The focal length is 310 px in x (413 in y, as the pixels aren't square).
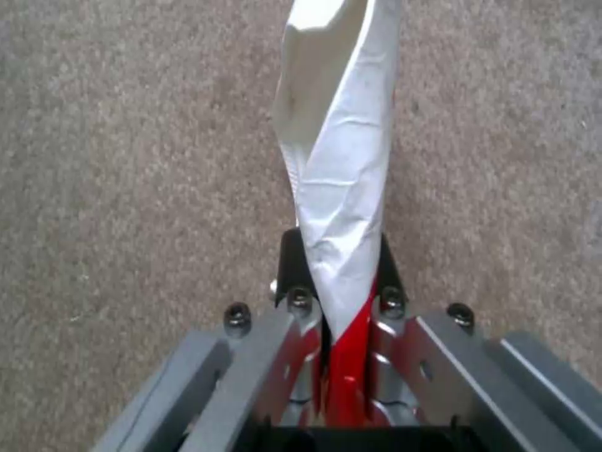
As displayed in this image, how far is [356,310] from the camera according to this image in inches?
3.84

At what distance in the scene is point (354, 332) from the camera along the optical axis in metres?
0.10
